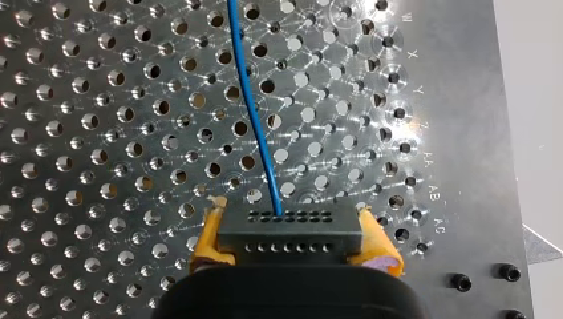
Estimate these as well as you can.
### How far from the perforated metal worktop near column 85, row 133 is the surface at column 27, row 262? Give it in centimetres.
approx 8 centimetres

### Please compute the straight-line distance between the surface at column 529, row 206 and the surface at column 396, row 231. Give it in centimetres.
Close to 9 centimetres.

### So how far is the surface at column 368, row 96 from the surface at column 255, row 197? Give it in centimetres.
I'd say 9 centimetres.

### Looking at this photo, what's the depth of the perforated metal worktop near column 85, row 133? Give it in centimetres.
That's 22 centimetres.

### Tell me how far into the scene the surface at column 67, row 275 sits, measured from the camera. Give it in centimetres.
Around 23 centimetres.

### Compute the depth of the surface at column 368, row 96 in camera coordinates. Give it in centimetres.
Maybe 23 centimetres.

